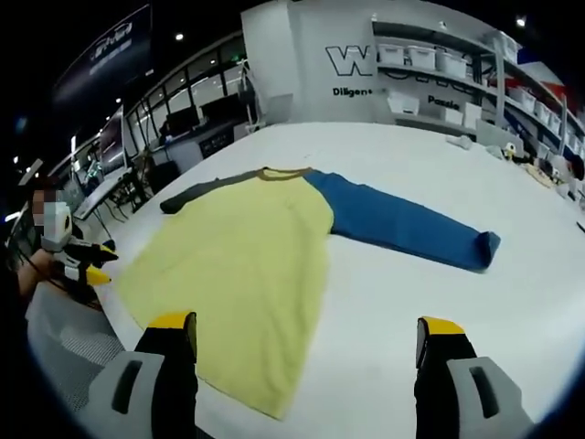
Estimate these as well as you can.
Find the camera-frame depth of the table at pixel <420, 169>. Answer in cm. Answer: 41 cm
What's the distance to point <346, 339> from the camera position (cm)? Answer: 16 cm
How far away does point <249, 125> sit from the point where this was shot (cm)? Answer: 220 cm
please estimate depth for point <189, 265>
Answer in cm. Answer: 25 cm
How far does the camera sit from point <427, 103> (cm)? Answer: 173 cm
